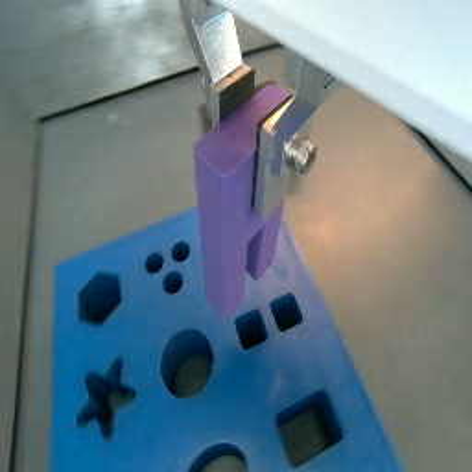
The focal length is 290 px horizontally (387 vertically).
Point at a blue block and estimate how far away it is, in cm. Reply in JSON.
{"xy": [283, 391], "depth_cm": 22.0}
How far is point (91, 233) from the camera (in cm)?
36.4
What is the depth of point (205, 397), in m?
0.221
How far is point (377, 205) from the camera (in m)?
0.361
